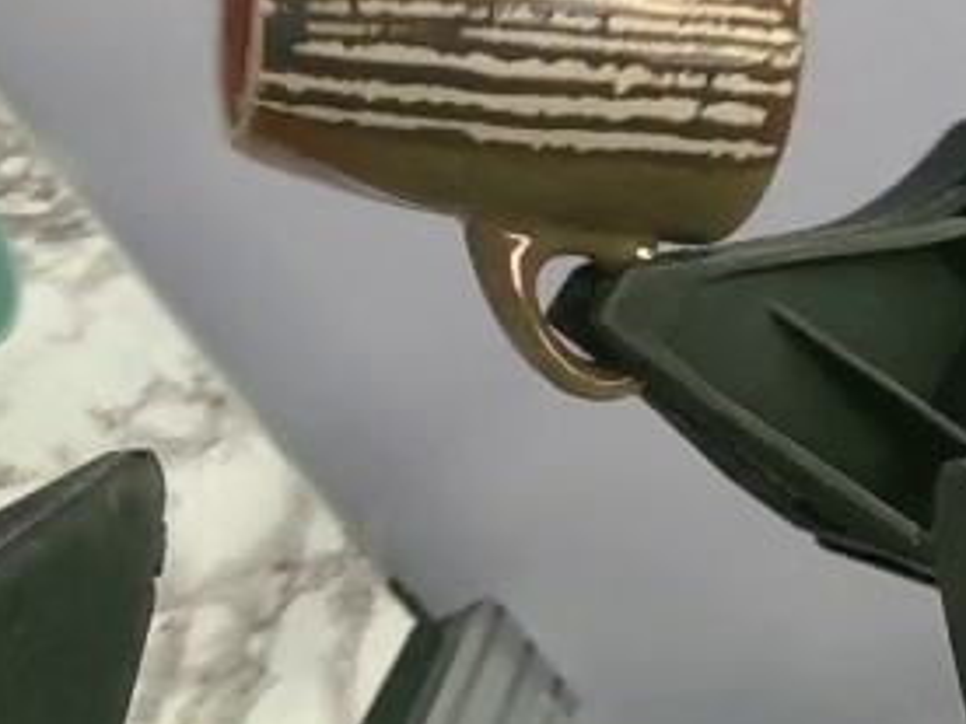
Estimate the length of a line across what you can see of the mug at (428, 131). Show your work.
True size ≈ 9.2 cm
Endpoints: (229, 131), (785, 131)
Size in pixels = 785 − 229 = 556 px
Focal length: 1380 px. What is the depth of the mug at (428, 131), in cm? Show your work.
Depth = focal length × true size ÷ size in pixels = 1380 × 9.2 ÷ 556 = 22.8 cm
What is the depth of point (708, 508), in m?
0.761
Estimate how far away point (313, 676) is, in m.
0.667
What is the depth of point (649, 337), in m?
0.249
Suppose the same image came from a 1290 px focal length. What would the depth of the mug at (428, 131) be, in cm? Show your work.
Depth = focal length × true size ÷ size in pixels = 1290 × 9.2 ÷ 556 = 21.3 cm
